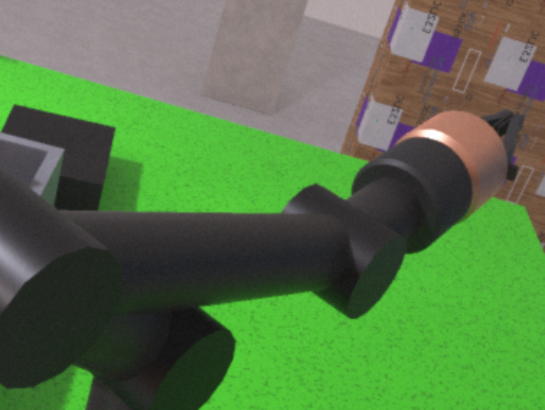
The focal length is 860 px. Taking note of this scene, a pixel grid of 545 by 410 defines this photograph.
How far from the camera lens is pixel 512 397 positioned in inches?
30.71

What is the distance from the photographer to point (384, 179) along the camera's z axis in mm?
589

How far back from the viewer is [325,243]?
1.616 feet

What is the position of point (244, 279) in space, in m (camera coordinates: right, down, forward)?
(-0.014, 0.037, 0.426)

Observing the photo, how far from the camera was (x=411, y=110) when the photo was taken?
2018 mm

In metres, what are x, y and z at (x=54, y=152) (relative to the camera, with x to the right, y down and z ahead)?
(-0.197, -0.047, 0.771)

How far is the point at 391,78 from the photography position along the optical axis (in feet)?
6.510

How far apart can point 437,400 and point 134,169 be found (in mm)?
412

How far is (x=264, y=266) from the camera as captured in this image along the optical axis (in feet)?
1.437

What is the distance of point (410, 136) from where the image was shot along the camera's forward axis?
0.635 meters

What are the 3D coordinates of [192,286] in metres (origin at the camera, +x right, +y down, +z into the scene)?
(-0.036, 0.037, 0.391)

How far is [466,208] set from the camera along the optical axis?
0.615m

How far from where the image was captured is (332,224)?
0.512 metres
